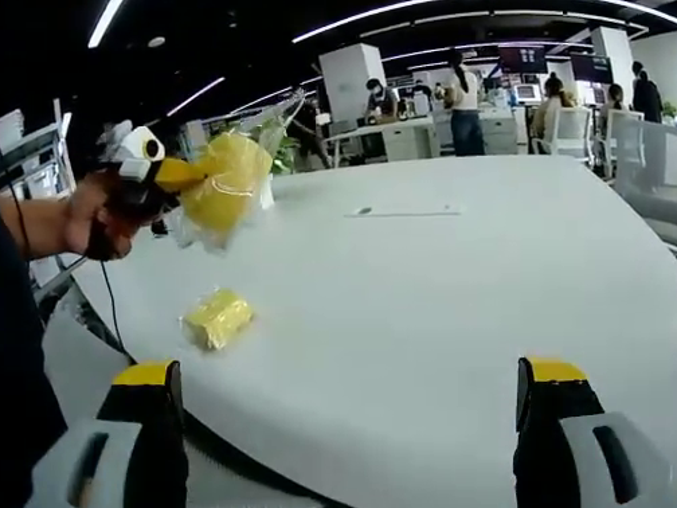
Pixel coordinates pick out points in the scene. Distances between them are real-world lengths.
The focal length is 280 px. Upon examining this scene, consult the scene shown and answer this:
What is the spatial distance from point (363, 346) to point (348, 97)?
18.810ft

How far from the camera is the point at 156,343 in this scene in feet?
1.33

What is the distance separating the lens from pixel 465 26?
3.77 m

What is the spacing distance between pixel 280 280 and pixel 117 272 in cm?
79.2

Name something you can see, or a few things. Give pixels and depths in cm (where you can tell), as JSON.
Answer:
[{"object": "table", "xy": [456, 285], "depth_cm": 38.0}, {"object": "bagged block", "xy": [230, 184], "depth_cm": 19.6}, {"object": "chair", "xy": [657, 171]}]

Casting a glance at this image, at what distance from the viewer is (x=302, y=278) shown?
0.50 m

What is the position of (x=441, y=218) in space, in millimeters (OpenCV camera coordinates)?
(229, -78, 600)

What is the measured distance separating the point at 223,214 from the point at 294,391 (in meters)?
0.20

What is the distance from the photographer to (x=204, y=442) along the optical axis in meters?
0.23

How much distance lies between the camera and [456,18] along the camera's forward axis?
3.41 metres

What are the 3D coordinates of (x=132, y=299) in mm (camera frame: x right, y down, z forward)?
(-537, 124, 589)

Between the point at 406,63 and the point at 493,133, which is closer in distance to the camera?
the point at 493,133

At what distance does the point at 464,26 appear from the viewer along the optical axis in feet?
12.43

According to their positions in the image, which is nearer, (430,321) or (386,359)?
(386,359)

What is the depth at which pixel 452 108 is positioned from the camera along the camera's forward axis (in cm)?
239.1

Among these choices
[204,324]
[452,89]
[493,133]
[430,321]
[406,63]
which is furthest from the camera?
[406,63]

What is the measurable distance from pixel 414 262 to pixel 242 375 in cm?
31.8

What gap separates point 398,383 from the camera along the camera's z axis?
0.858 ft
